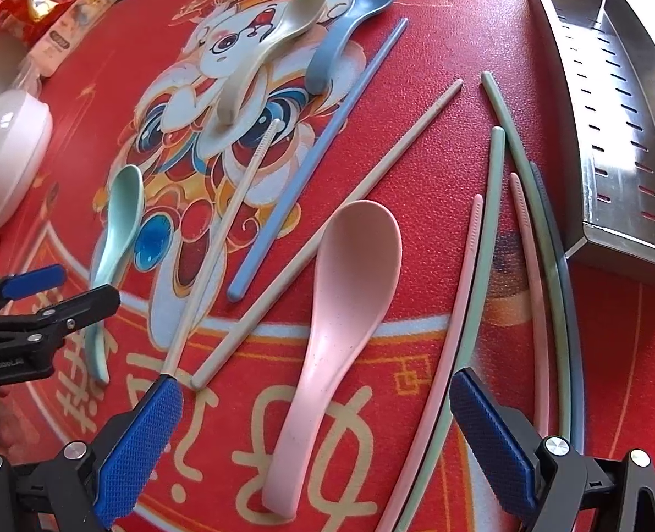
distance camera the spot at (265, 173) That's 18.8 cm.
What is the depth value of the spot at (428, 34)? About 19.0 cm from the camera.
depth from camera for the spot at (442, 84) Roughly 17.5 cm.
